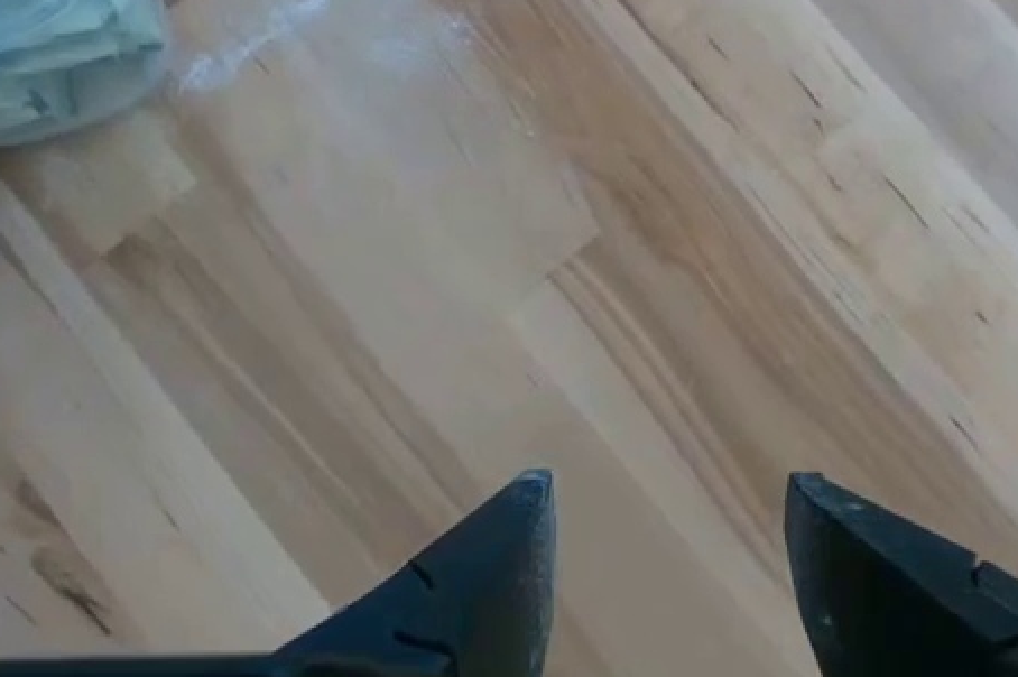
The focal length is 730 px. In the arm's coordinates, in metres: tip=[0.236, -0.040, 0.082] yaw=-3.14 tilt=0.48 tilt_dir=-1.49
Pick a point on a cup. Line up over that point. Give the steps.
Cup: pixel (5, 50)
Going straight down, the gripper lands at: (660, 482)
Gap right in the picture ~ -0.166 m
Gap up in the picture ~ 0.107 m
Picture right, in the arm's axes = (cos(yaw), sin(yaw)) = (cos(-3.14), sin(-3.14)) = (-1.000, -0.002)
Picture up, in the arm's axes = (-sin(yaw), cos(yaw)) = (0.002, -1.000)
Move = gap right * picture right + gap up * picture up = -0.166 * (-1.000, -0.002) + 0.107 * (0.002, -1.000) = (0.166, -0.107) m
Target = tip + move = (0.236, -0.040) + (0.166, -0.107) = (0.402, -0.147) m
Distance to move = sqrt(0.166**2 + (-0.107)**2) = 0.197 m
Lined up already (within 0.02 m)? 0.197 >= 0.02, so no
